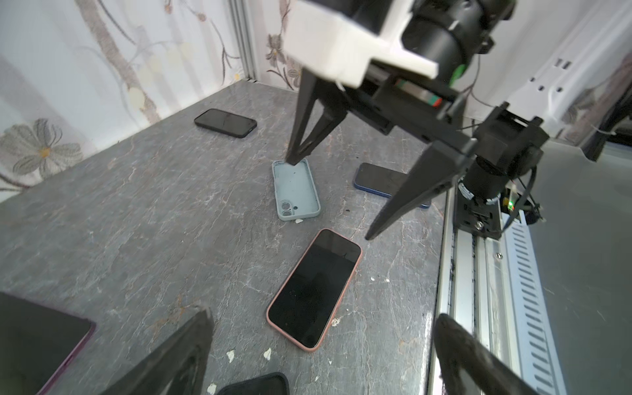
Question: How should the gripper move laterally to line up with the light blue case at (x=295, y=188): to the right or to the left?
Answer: left

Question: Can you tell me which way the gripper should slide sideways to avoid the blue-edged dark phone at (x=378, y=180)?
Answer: left

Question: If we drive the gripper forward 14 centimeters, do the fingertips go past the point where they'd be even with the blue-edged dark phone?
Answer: no

